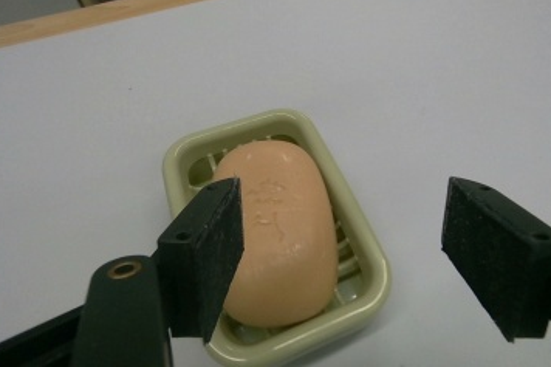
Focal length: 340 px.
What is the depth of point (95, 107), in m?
0.236
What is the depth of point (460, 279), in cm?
17.5
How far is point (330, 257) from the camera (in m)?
0.147
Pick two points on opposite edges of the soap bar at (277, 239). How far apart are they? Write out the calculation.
Physical span ≈ 8.4 cm
Endpoints: (269, 142), (284, 324)
Span in the image = √((284 - 269)² + (324 - 142)²) = 183 px
